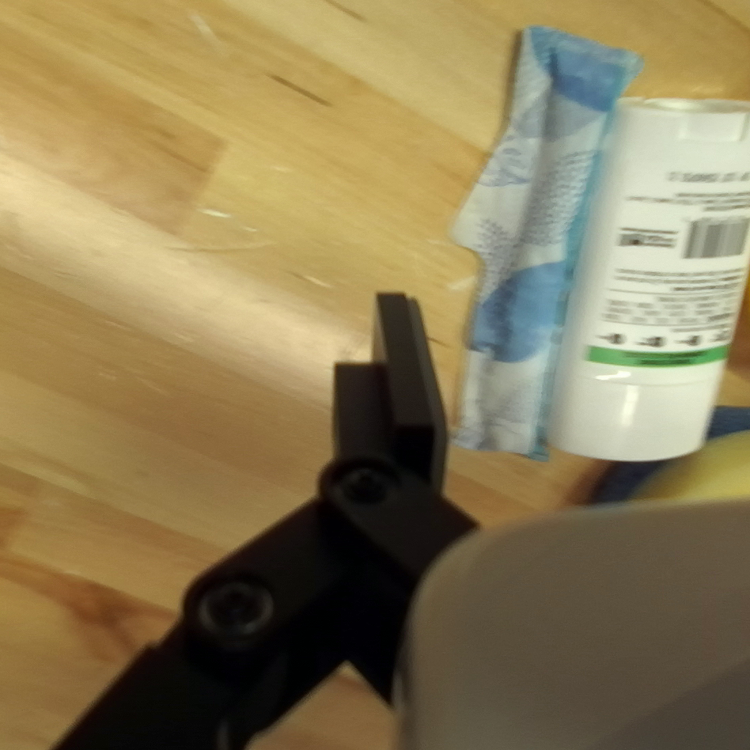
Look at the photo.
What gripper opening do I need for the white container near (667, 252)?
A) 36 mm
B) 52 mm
B) 52 mm

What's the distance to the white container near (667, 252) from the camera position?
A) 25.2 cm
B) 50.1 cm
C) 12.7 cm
A) 25.2 cm

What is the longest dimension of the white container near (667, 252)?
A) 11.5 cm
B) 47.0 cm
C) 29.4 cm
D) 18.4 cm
A) 11.5 cm

